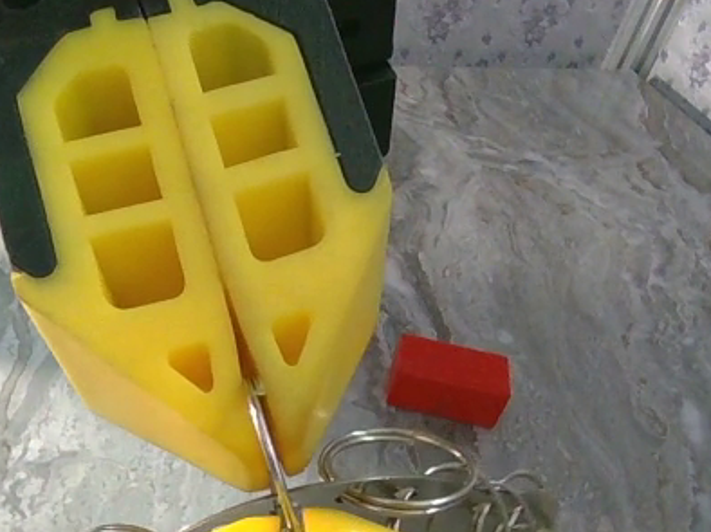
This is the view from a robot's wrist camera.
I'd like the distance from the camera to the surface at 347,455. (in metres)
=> The camera is 0.359 m from the surface at 347,455.
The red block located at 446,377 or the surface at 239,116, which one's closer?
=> Closer: the surface at 239,116
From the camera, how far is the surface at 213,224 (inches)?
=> Maybe 3.6 in.
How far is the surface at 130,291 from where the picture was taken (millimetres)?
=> The surface at 130,291 sits about 94 mm away.
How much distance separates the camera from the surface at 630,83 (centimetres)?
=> Close to 78.1 cm.
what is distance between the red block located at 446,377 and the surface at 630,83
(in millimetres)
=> Around 538 mm.
